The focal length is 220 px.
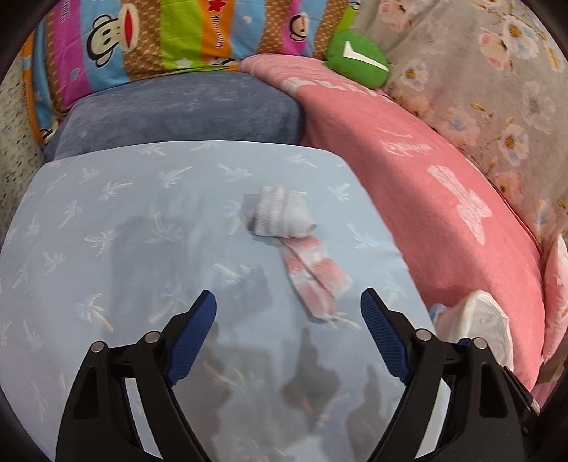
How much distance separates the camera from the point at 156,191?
0.24 m

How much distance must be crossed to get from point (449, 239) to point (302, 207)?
329 millimetres

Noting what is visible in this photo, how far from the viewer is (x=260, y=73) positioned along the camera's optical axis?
64.9cm

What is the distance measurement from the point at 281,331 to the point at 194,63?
880 mm

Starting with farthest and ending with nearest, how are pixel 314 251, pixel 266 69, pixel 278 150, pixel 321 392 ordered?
pixel 266 69 > pixel 278 150 > pixel 314 251 > pixel 321 392

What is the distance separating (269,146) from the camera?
36.4 cm

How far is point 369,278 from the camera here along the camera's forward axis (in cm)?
25.2

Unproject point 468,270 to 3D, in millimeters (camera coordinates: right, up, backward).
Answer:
(355, -75, -322)

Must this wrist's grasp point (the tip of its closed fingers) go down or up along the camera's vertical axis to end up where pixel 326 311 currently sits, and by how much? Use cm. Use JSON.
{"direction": "down", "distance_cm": 4.3}

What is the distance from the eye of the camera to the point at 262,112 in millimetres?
529

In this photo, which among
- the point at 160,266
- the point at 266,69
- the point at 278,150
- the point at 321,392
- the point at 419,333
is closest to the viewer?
the point at 419,333

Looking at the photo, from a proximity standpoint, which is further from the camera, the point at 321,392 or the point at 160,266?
the point at 160,266

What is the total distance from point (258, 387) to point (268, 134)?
60.3cm

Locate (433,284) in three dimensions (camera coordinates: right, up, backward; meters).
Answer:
(0.310, -0.110, -0.388)

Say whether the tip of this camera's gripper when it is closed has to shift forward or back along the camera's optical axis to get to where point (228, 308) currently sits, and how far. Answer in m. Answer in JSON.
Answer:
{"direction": "forward", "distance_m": 0.060}

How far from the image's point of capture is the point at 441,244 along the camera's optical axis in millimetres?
363

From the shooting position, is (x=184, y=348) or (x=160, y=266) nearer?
(x=184, y=348)

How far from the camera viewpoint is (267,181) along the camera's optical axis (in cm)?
30.4

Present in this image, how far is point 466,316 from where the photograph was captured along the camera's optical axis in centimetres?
23.0

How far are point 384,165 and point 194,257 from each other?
40.9 centimetres

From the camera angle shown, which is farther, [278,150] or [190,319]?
[278,150]

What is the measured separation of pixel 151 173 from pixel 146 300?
183 millimetres

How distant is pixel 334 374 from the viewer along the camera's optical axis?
6.90 inches

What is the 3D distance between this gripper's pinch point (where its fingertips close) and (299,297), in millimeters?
91

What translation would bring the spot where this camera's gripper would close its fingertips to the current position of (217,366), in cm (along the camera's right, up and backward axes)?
(-6.1, -8.0, -2.5)

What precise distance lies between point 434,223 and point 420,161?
165mm

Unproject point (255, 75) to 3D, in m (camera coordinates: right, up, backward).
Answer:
(-0.127, 0.592, -0.664)
